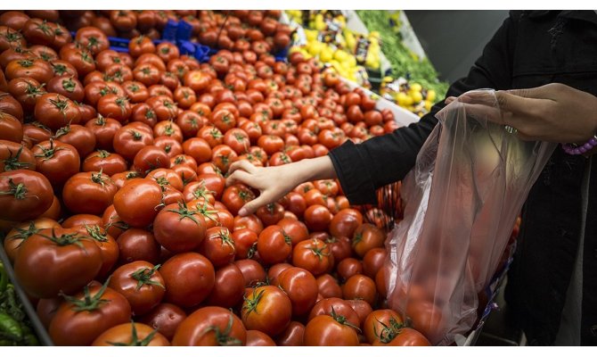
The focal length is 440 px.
**Tell me: the transparent plastic bag located at (457, 217) or the tomato calyx located at (88, 299), which is nearer the camera?**
The tomato calyx.

**How wide must the gripper open to fit around the large tomato located at (56, 262)?**
8.5 cm.

**Judging from the image, how far is the tomato calyx located at (88, 299) from the transparent plastic bag located at (457, 217)?**
42.6 cm.

